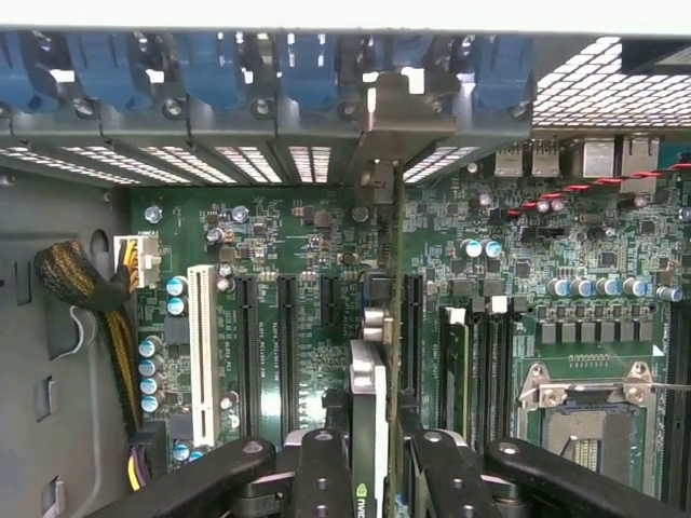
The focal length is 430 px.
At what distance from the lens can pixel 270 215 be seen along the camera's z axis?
20.7cm

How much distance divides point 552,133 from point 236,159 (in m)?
0.13

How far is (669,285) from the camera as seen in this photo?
0.22m

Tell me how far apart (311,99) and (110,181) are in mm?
122

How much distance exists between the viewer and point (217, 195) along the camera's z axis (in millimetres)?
205

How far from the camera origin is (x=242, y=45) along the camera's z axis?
0.09 meters

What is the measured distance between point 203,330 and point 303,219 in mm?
71

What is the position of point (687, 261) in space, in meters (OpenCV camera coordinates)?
(0.180, -0.001, 0.221)

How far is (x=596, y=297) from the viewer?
22.0cm

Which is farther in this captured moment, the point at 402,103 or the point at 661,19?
the point at 402,103

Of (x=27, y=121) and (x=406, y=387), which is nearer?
(x=27, y=121)

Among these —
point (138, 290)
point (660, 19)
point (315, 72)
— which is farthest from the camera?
point (138, 290)

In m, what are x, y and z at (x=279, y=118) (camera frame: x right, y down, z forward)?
(-0.015, -0.034, 0.099)

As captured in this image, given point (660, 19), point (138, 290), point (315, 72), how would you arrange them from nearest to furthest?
point (660, 19), point (315, 72), point (138, 290)

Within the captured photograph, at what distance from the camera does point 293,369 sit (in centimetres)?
21.2

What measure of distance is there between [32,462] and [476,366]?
0.622 feet

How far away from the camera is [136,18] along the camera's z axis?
0.06 metres

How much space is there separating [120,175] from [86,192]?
28 millimetres

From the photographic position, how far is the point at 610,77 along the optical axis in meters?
0.12

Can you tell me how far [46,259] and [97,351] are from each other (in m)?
0.06

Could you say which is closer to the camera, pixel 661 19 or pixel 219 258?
pixel 661 19

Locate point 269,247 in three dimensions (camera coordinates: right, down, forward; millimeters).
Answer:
(-37, -8, 208)

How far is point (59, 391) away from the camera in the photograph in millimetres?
158
